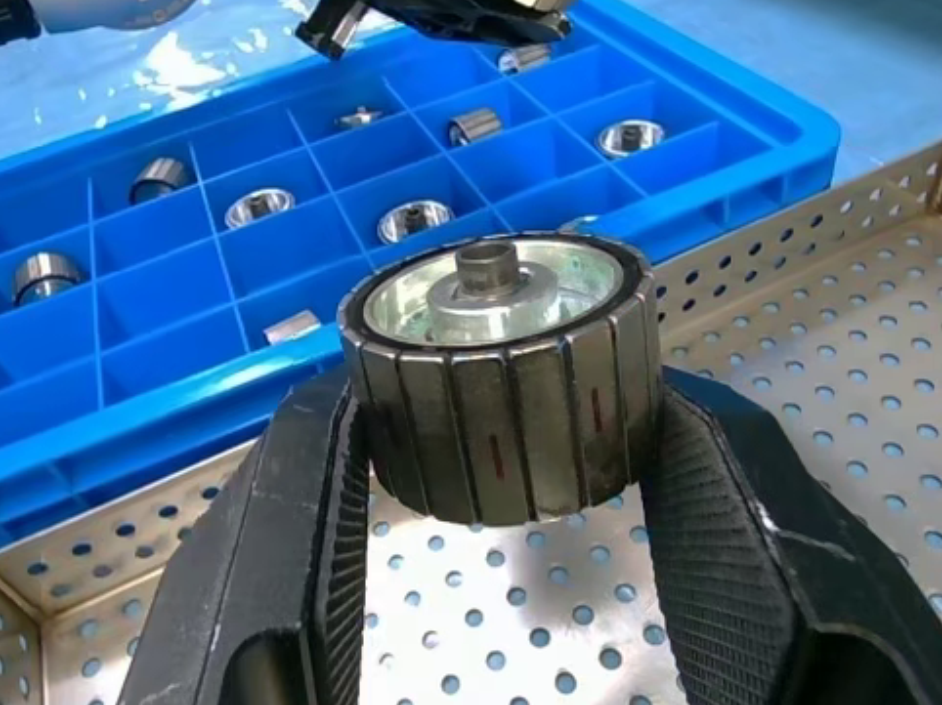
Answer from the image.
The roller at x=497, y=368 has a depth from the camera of 0.076 m.
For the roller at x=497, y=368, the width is 0.034 m.
